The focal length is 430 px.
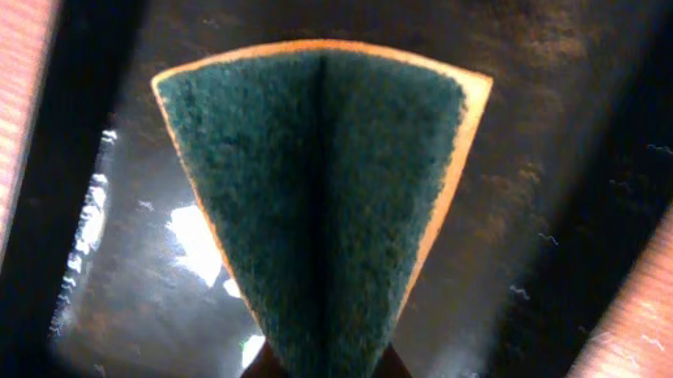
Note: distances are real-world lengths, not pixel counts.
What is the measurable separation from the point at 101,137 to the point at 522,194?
0.520 feet

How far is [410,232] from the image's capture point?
66 millimetres

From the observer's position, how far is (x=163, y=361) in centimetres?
17.4

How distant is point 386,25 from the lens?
0.481 ft

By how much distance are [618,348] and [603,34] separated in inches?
5.53

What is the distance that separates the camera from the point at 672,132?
13.9 cm

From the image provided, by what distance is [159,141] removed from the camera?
0.15 meters

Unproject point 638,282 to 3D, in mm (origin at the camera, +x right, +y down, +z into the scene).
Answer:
(132, 41, 188)

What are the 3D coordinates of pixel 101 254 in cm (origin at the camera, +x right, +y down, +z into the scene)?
(-9.0, 2.5, 15.8)

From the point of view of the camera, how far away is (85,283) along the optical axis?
0.528ft

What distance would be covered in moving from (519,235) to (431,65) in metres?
0.08

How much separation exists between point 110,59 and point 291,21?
0.06 meters

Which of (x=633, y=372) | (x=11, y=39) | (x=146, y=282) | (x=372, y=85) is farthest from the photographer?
(x=633, y=372)

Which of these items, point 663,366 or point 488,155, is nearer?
point 488,155

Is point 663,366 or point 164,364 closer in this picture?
point 164,364

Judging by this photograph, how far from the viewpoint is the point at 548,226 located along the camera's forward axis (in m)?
0.17

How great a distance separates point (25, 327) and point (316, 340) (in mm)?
136

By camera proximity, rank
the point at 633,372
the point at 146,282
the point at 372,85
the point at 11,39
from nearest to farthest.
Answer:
the point at 372,85 → the point at 11,39 → the point at 146,282 → the point at 633,372

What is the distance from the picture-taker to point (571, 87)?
0.523ft

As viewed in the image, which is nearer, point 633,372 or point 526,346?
point 526,346

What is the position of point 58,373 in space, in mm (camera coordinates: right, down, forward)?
(-113, 75, 169)

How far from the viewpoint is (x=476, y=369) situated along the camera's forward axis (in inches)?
7.34
